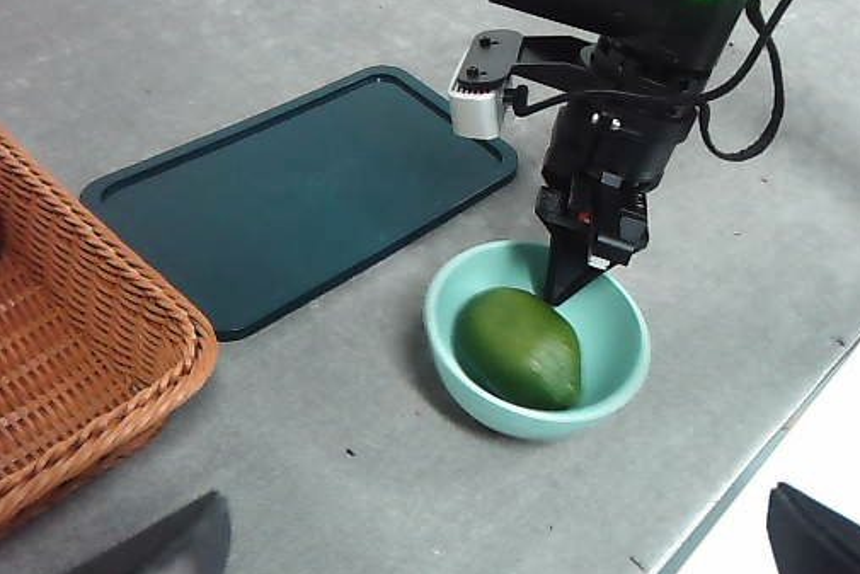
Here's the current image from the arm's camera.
Query: Estimate the distance from the camera to the wicker basket at x=97, y=348.
Result: About 16.4in.
Query: How far left or right should I steer the arm to line up with the wicker basket at x=97, y=348?
Result: 8.6in left.
